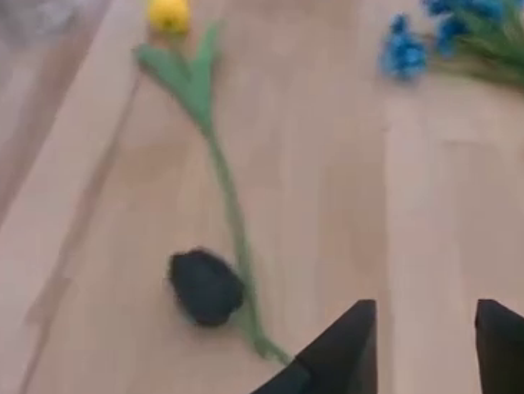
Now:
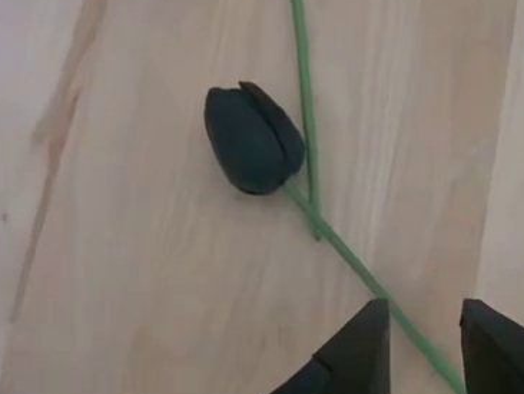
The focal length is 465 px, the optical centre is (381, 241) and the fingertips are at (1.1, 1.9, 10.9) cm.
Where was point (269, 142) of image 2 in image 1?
[218, 284]
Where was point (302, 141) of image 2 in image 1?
[242, 282]
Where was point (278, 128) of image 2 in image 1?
[223, 274]
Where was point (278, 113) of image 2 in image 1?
[223, 264]
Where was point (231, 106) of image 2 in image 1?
[189, 263]
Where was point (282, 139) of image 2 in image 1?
[227, 282]
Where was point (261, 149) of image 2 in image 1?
[213, 290]
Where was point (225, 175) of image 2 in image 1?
[185, 314]
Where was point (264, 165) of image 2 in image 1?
[215, 302]
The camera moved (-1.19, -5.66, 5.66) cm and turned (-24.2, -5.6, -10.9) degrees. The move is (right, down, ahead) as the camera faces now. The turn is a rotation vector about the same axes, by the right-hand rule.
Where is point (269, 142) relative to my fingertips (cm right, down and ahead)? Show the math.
In image 1: (218, 284)
Lens distortion: small
With the camera's turn undone = (218, 284) rotated by (24.2, 5.6, 10.9) degrees = (273, 55)
Shift in y = 55 − 142 = -87 px
Pixels from centre = 55 − 241 = -186 px
Depth = (focal length × move down − pixels from centre × move ahead) / shift = (465 × (-5.66) − (-186) × 5.66) / (-87) = (-2631.9 − (-1052.76)) / (-87) = -1579.14 / (-87) = 18.2 cm
Right of the camera = (x − centre x) × depth / focal length = (269 − 381) × 18.2 / 465 = -4.4 cm
Down from the camera = (y − centre y) × depth / focal length = (142 − 241) × 18.2 / 465 = -3.9 cm
Offset = (right, down, depth) − fingertips = (-4.4, -3.9, 18.2) − (1.1, 1.9, 10.9) = (-5.5, -5.8, 7.3) cm
Between the fingers? no
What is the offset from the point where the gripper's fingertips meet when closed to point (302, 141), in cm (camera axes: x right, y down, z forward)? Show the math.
In image 1: (242, 282)
Lens distortion: small
With the camera's turn undone = (242, 282) rotated by (24.2, 5.6, 10.9) degrees = (297, 57)
Shift in y = 57 − 141 = -84 px
Pixels from centre = 57 − 241 = -184 px
Depth = (focal length × move down − pixels from centre × move ahead) / shift = (465 × (-5.66) − (-184) × 5.66) / (-84) = (-2631.9 − (-1041.44)) / (-84) = -1590.46 / (-84) = 18.9 cm
Right of the camera = (x − centre x) × depth / focal length = (302 − 381) × 18.9 / 465 = -3.2 cm
Down from the camera = (y − centre y) × depth / focal length = (141 − 241) × 18.9 / 465 = -4.1 cm
Offset = (right, down, depth) − fingertips = (-3.2, -4.1, 18.9) − (1.1, 1.9, 10.9) = (-4.3, -6.0, 8.0) cm
Between the fingers? no
